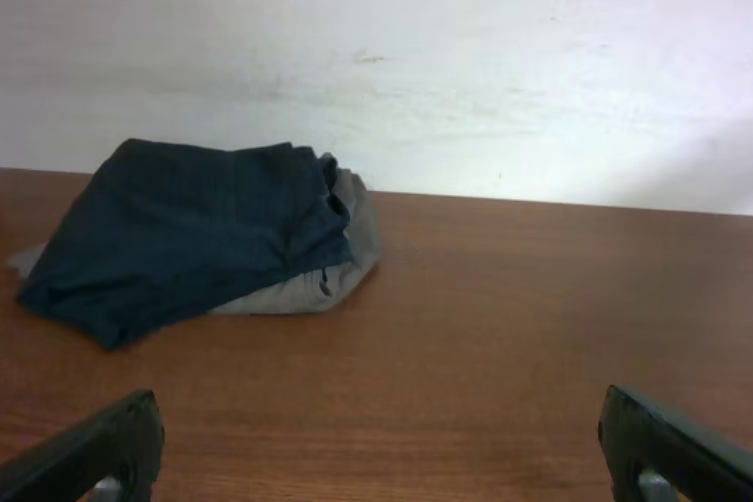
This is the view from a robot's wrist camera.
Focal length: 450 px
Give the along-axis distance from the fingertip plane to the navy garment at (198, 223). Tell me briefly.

29.9 cm ahead.

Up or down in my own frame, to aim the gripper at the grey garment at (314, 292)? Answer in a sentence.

In the gripper's frame, the vertical direction toward the grey garment at (314, 292) is down.

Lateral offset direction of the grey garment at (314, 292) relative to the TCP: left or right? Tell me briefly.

left

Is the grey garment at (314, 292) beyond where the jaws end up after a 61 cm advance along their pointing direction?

no

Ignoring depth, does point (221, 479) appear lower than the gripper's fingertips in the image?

Yes.

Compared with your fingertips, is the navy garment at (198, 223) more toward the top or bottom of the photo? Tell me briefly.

The navy garment at (198, 223) is nearer the top of the photo than the fingertips.

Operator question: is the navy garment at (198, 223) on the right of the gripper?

no

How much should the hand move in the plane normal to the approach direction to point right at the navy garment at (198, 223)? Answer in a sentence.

The gripper should go 16.4 cm to the left and 8.1 cm down.

